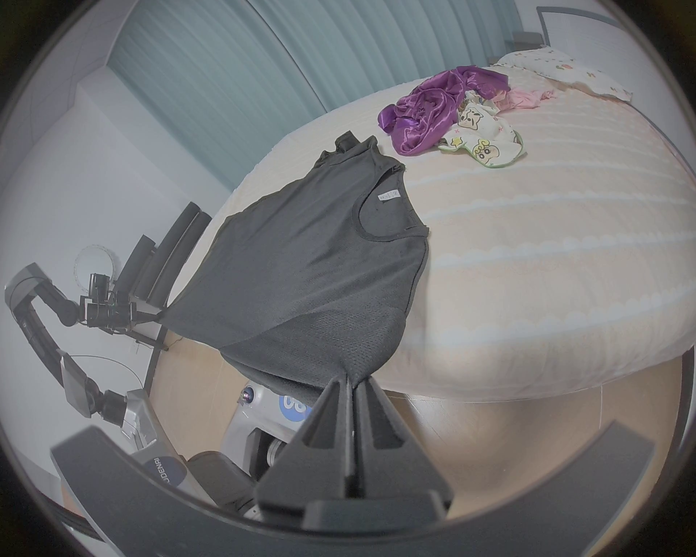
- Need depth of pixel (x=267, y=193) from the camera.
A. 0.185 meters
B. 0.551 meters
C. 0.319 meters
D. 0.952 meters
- B. 0.551 meters
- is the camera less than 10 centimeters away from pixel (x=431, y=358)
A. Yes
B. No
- B. No
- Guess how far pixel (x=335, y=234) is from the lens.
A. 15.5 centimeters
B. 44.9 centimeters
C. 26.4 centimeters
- C. 26.4 centimeters
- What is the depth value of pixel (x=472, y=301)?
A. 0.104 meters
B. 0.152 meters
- B. 0.152 meters
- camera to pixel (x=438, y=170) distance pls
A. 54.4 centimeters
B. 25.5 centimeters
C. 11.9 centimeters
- B. 25.5 centimeters
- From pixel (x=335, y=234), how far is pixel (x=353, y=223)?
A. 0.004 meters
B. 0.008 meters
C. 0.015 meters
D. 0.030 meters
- D. 0.030 meters
